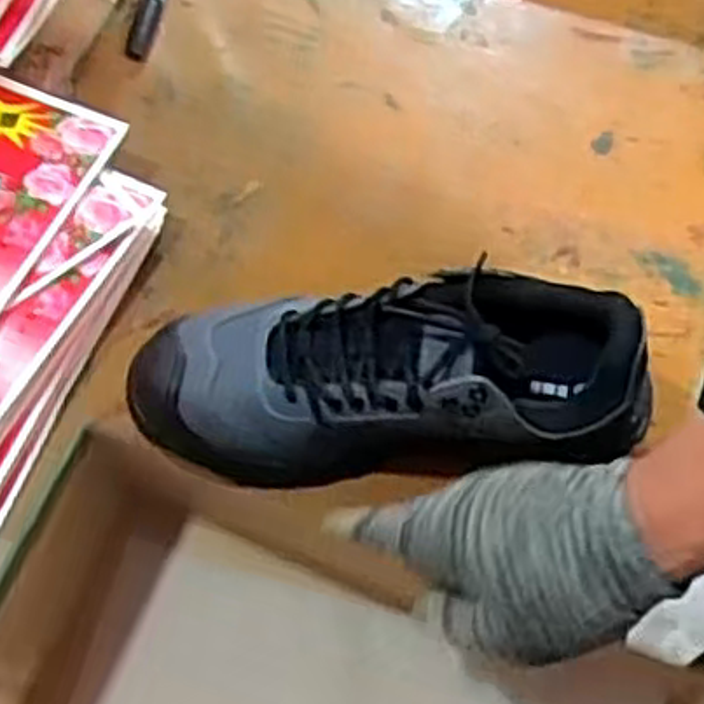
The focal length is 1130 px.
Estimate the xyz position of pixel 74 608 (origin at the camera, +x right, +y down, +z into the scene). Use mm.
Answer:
(-145, 134, 595)

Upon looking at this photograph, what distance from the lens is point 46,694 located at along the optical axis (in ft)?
1.906

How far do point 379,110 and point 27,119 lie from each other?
254mm

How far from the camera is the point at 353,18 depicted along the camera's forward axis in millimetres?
878

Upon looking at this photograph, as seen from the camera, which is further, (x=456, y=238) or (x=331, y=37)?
(x=331, y=37)

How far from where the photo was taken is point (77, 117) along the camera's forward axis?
753 mm

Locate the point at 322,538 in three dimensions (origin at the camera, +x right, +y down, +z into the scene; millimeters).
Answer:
(-17, 104, 636)

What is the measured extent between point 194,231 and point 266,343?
165 millimetres

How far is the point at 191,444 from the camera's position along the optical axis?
2.150 feet

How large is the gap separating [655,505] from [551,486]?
5.2 centimetres

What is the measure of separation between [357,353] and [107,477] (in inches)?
6.01

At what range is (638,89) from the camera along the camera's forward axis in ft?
2.717

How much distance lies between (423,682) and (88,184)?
1.237 ft

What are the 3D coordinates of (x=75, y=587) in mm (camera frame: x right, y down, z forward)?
(-145, 123, 596)

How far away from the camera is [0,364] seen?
0.677 m

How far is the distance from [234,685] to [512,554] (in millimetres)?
208

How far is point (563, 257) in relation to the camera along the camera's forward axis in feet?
2.510

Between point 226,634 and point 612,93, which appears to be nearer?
point 226,634

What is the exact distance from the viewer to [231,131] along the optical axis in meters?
0.824

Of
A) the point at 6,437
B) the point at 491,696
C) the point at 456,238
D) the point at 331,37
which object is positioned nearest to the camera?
the point at 491,696

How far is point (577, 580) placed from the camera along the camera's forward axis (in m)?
0.450

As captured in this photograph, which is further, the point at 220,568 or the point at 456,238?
the point at 456,238

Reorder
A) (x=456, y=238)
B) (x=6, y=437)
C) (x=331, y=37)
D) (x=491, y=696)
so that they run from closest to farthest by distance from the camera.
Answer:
(x=491, y=696) < (x=6, y=437) < (x=456, y=238) < (x=331, y=37)
